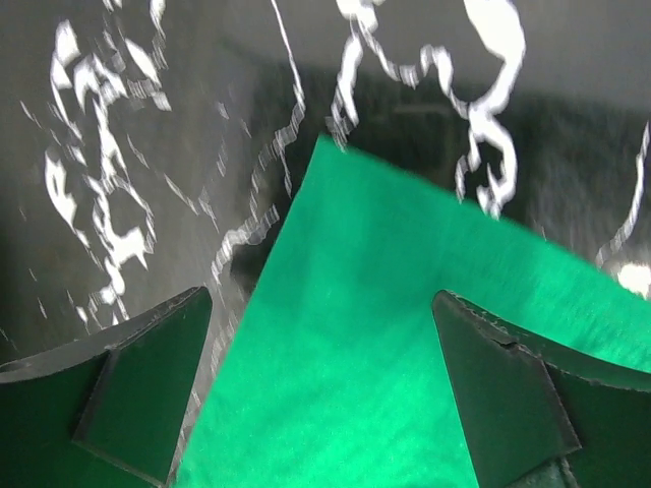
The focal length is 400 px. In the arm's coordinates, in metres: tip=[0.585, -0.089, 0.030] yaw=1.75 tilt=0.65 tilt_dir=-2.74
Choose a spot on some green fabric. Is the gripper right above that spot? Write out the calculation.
Green fabric: at (331, 395)
Where the gripper would land: (326, 289)
Offset right in the image ≈ 0.002 m
Offset up in the image ≈ -0.049 m
Image right, in the arm's axes = (cos(yaw), sin(yaw)) = (cos(1.75), sin(1.75)) = (-0.178, 0.984)
Image up, in the arm's axes = (-sin(yaw), cos(yaw)) = (-0.984, -0.178)
Move = offset right * image right + offset up * image up = 0.002 * (-0.178, 0.984) + (-0.049) * (-0.984, -0.178) = (0.048, 0.011) m
Target = tip + move = (0.585, -0.089) + (0.048, 0.011) = (0.633, -0.078) m
Length of the move = sqrt(0.048^2 + 0.011^2) = 0.049 m
Lined up (within 0.02 m)? 0.049 >= 0.02, so no
